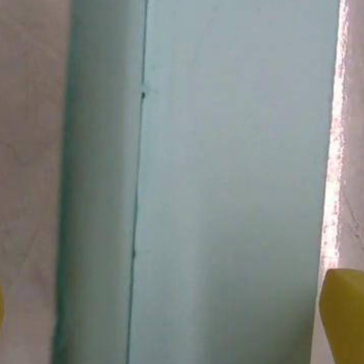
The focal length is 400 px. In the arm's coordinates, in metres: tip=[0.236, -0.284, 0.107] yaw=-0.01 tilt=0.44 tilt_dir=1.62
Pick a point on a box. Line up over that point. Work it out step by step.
Box: at (214, 130)
Going straight down, the gripper lands at: (160, 291)
Error right in the picture ≈ 0.011 m
Error up in the picture ≈ 0.038 m
Picture right, in the arm's axes = (cos(yaw), sin(yaw)) = (cos(-0.01), sin(-0.01)) = (1.000, -0.010)
Picture up, in the arm's axes = (-sin(yaw), cos(yaw)) = (0.010, 1.000)
Move = error right · picture right + error up · picture up = 0.011 · (1.000, -0.010) + 0.038 · (0.010, 1.000) = (0.011, 0.038) m
New position = tip + move = (0.236, -0.284) + (0.011, 0.038) = (0.247, -0.246) m
Length of the move = √(0.011² + 0.038²) = 0.040 m
Lined up before moving (within 0.02 m)? 0.040 ≥ 0.02, so no
